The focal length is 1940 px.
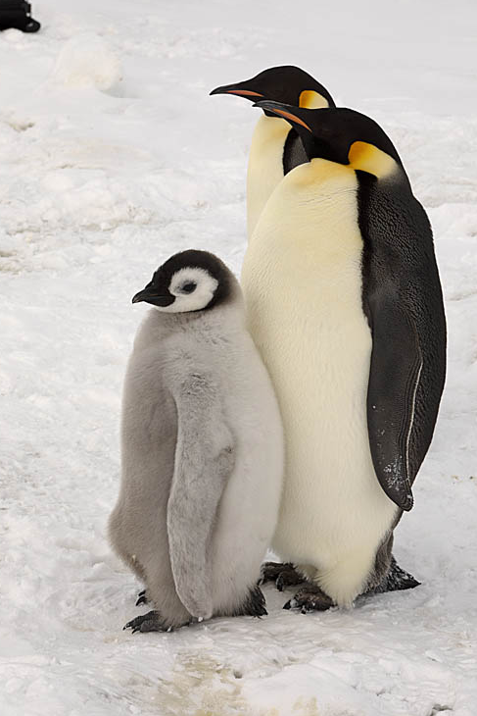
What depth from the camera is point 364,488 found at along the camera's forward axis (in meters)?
4.75

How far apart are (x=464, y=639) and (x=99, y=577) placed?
107 cm

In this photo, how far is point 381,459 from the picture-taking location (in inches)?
179

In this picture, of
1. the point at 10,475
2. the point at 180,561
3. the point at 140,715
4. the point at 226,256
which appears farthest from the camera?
the point at 226,256

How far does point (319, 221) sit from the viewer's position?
4488 mm

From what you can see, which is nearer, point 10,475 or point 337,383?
point 337,383

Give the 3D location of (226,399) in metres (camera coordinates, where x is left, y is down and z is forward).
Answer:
(0.03, 0.09, 4.25)

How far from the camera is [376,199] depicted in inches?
177

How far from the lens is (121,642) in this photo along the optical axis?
423 centimetres

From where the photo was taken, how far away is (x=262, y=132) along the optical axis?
6038 mm

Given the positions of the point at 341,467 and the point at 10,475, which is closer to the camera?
the point at 341,467

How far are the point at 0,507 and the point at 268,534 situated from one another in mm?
1206

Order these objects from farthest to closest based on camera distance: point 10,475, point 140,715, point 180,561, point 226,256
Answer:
1. point 226,256
2. point 10,475
3. point 180,561
4. point 140,715

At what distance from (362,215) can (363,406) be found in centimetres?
46

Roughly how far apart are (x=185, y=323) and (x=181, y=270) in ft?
0.53

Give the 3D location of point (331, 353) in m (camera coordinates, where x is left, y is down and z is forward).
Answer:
(-0.22, -0.01, 4.53)

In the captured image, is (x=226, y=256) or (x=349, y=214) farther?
(x=226, y=256)

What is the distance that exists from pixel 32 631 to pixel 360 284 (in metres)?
1.09

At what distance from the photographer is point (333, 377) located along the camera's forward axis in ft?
15.0

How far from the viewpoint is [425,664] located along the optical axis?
3944mm

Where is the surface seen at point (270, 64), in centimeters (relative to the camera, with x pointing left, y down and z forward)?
(-27, -246, 1625)

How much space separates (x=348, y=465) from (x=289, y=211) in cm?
63

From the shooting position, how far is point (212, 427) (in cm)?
416
